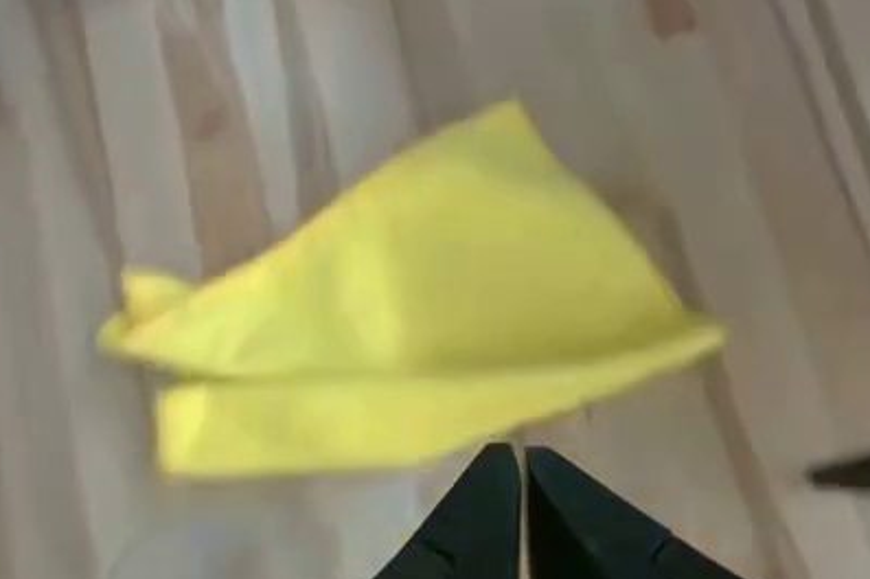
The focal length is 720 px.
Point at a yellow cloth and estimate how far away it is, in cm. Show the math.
Location: (463, 303)
Edges: (159, 430), (618, 222)
Size in pixels = sqrt((618 - 159)^2 + (430 - 222)^2) = 504 px
Physical size ≈ 26.4 cm
Distance = focal length * physical size / size in pixels = 720 * 26.4 / 504 = 37.7 cm
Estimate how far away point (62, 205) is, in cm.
41.4
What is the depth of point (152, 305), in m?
0.375
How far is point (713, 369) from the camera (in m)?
0.380
